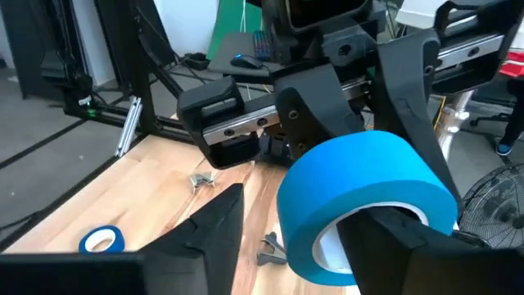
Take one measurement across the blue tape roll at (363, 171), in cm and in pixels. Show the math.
Actual size ~ 5.4 cm
Edge pixels: (284, 242), (427, 166)
Size in pixels = sqrt((427 - 284)**2 + (242 - 166)**2) = 162 px
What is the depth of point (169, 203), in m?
0.538
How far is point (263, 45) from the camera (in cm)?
128.6
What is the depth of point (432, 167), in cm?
10.2
